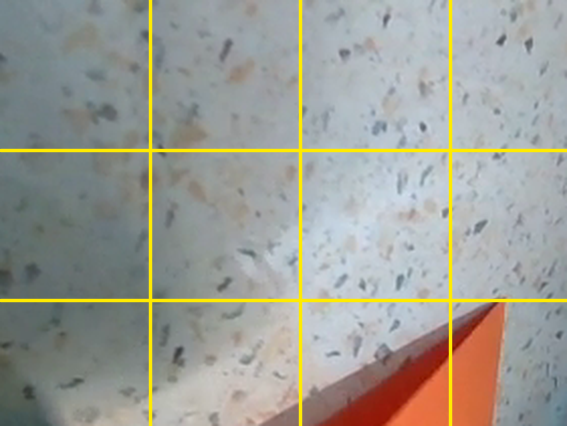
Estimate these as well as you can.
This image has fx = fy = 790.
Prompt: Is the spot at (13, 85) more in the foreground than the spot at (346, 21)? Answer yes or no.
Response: yes

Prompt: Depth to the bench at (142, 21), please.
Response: 7.9 cm

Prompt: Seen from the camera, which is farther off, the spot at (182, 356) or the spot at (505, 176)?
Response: the spot at (505, 176)

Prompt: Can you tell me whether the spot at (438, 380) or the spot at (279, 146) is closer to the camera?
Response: the spot at (279, 146)

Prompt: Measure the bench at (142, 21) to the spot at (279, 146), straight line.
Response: 2.7 cm

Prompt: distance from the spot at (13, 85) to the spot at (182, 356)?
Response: 4.3 cm

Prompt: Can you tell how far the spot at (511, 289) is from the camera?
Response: 15.7 cm

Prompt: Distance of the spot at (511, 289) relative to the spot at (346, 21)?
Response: 7.7 cm

